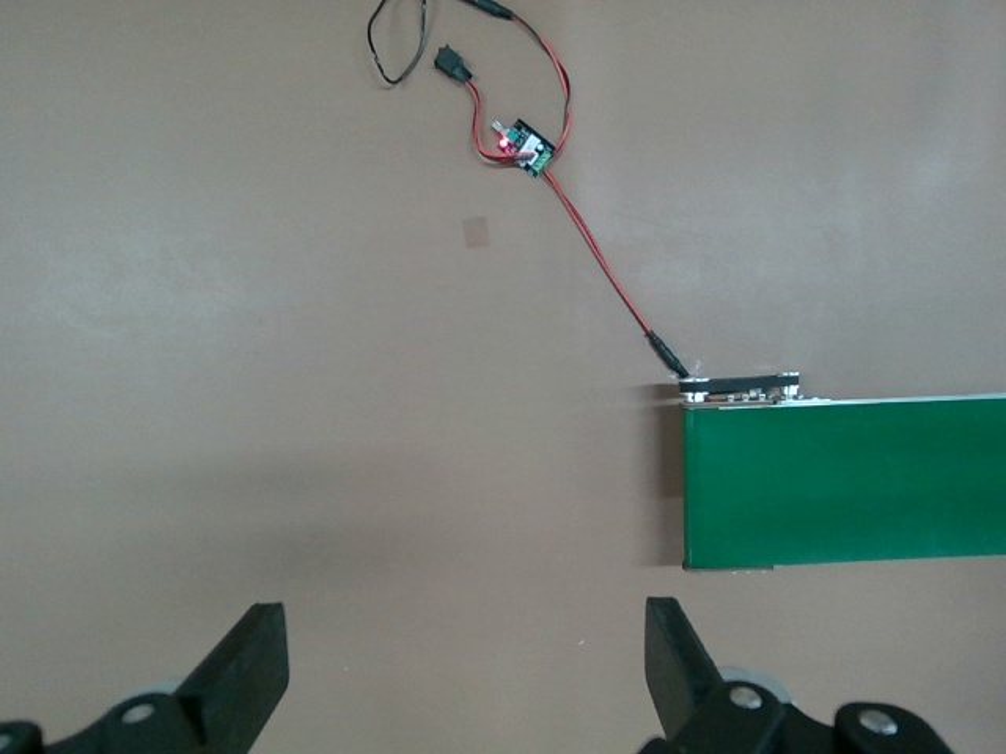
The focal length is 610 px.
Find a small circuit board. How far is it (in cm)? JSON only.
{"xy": [519, 140], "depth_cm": 59.1}
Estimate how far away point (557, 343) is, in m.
0.617
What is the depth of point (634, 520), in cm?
63.0
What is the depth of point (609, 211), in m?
0.606
